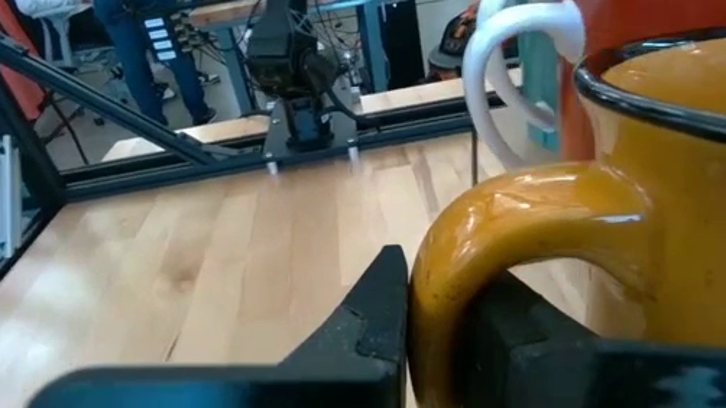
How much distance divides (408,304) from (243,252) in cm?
42.1

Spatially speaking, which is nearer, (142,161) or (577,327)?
(577,327)

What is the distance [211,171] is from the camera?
2.050ft

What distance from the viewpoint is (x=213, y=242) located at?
0.510 metres

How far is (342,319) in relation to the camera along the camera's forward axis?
7.3 centimetres

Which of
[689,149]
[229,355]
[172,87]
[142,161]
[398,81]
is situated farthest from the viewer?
[172,87]

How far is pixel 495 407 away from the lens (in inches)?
2.38

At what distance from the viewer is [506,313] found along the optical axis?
0.238 feet

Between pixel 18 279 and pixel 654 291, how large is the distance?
609 millimetres

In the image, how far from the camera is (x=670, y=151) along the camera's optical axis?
0.068 m

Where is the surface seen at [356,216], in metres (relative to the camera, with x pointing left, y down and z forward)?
(0.007, 0.013, 0.505)

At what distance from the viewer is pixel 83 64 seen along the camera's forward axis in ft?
10.403

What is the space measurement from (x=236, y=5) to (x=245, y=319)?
1613 millimetres

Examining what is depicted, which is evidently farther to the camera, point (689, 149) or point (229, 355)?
point (229, 355)

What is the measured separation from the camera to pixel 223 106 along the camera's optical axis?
9.883 feet

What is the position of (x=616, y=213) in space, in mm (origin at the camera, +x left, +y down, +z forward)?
(-40, 1, 73)

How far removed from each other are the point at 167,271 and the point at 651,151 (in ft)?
1.580

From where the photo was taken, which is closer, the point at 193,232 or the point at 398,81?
the point at 193,232

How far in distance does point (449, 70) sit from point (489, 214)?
200.8 centimetres

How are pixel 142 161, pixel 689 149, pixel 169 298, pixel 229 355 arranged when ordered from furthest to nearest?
pixel 142 161
pixel 169 298
pixel 229 355
pixel 689 149

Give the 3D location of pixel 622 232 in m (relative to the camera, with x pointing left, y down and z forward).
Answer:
(-0.041, 0.004, 0.073)

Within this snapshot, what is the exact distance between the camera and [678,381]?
3.6cm

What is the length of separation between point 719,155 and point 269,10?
0.551 meters
